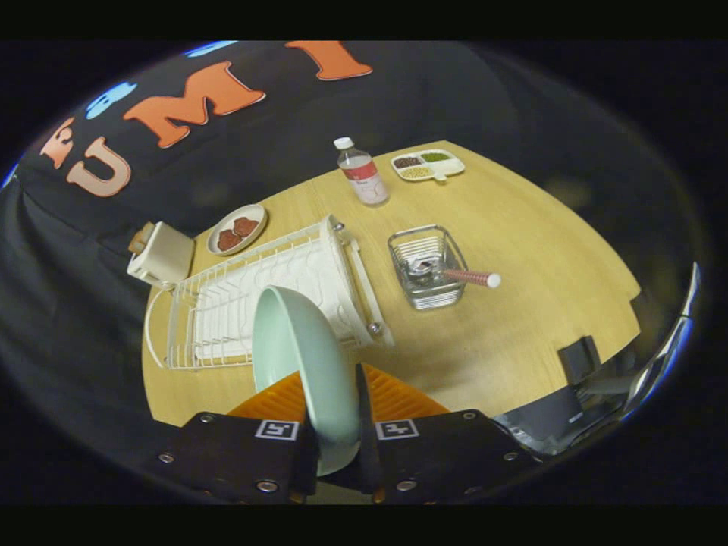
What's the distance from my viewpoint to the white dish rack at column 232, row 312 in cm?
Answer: 43.8 cm
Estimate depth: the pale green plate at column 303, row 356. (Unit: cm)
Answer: 10.1 cm
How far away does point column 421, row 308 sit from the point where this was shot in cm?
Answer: 33.2 cm
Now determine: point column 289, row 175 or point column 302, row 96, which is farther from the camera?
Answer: point column 289, row 175
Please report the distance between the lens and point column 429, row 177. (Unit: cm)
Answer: 48.1 cm
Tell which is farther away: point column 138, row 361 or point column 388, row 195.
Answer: point column 138, row 361
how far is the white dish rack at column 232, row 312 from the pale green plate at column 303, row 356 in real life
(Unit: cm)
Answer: 41.3 cm
